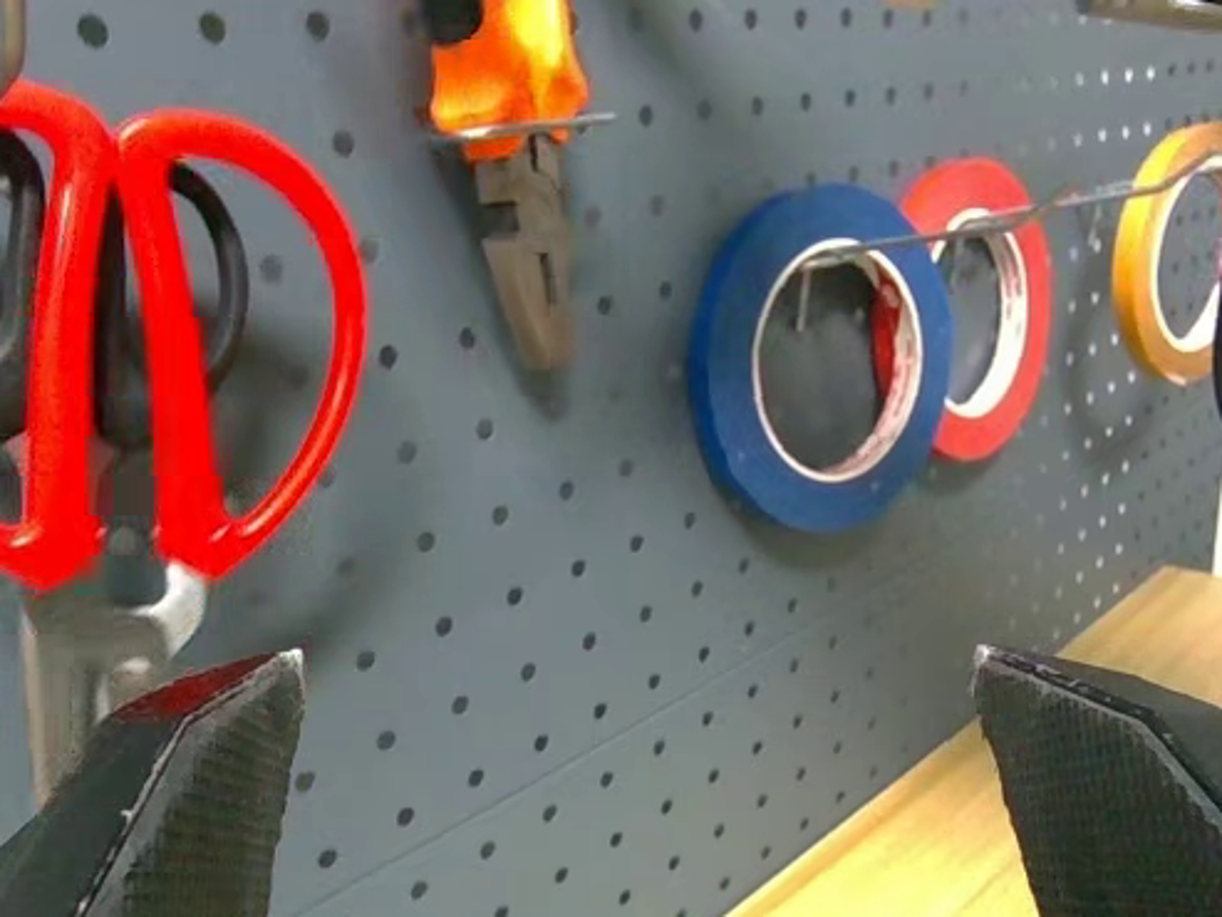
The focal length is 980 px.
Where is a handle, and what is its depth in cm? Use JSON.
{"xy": [206, 539], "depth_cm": 18.0}
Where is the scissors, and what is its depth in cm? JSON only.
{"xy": [35, 382], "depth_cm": 15.9}
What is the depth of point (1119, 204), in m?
0.447
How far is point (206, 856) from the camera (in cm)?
7.7
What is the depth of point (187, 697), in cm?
8.4
